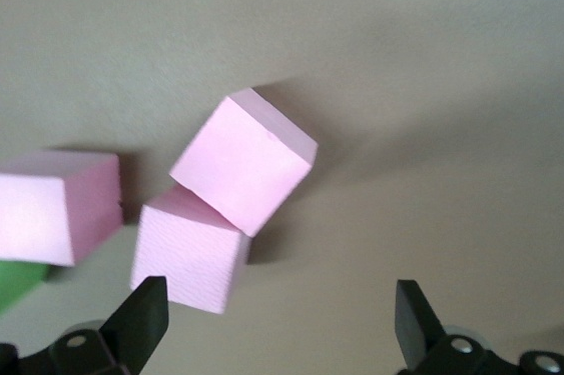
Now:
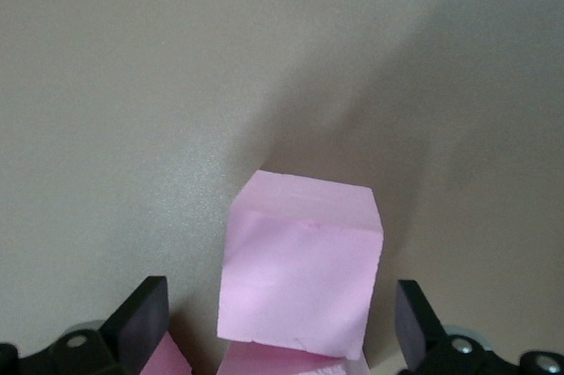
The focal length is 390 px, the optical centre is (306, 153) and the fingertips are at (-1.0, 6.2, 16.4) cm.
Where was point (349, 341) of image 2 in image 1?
[251, 222]
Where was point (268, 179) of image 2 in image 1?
[255, 97]
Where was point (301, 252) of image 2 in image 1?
[254, 149]
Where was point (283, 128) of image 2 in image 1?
[282, 70]
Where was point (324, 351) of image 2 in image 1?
[232, 219]
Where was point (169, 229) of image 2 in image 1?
[163, 92]
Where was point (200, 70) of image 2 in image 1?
out of view
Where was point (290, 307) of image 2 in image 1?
[227, 180]
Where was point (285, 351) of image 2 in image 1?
[208, 207]
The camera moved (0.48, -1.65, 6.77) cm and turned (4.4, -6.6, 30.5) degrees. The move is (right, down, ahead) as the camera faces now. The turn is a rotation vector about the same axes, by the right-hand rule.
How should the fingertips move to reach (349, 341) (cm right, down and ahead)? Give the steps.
Match in image 1: (251, 222)
Lens distortion: small
With the camera's turn undone = (251, 222) rotated by (-4.4, 6.6, -30.5) degrees = (345, 259)
Parallax in y = 259 − 341 = -82 px
Pixels from centre = 259 − 153 = 106 px
Depth = (focal length × move down − pixels from centre × move ahead) / parallax = (390 × (-1.65) − 106 × 6.77) / (-82) = (-643.5 − 717.62) / (-82) = -1361.12 / (-82) = 16.6 cm
Right of the camera = (x − centre x) × depth / focal length = (349 − 306) × 16.6 / 390 = 1.8 cm
Down from the camera = (y − centre y) × depth / focal length = (341 − 153) × 16.6 / 390 = 8.0 cm
Offset = (right, down, depth) − fingertips = (1.8, 8.0, 16.6) − (-1.0, 6.2, 16.4) = (2.8, 1.8, 0.2) cm
Between the fingers? no
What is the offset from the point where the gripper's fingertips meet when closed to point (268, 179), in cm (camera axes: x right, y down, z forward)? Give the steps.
Match in image 1: (255, 97)
Lens distortion: small
With the camera's turn undone = (255, 97) rotated by (-4.4, 6.6, -30.5) degrees = (285, 148)
Parallax in y = 148 − 179 = -31 px
Pixels from centre = 148 − 153 = -5 px
Depth = (focal length × move down − pixels from centre × move ahead) / parallax = (390 × (-1.65) − (-5) × 6.77) / (-31) = (-643.5 − (-33.85)) / (-31) = -609.65 / (-31) = 19.7 cm
Right of the camera = (x − centre x) × depth / focal length = (268 − 306) × 19.7 / 390 = -1.9 cm
Down from the camera = (y − centre y) × depth / focal length = (179 − 153) × 19.7 / 390 = 1.3 cm
Offset = (right, down, depth) − fingertips = (-1.9, 1.3, 19.7) − (-1.0, 6.2, 16.4) = (-0.9, -4.9, 3.3) cm
Between the fingers? no
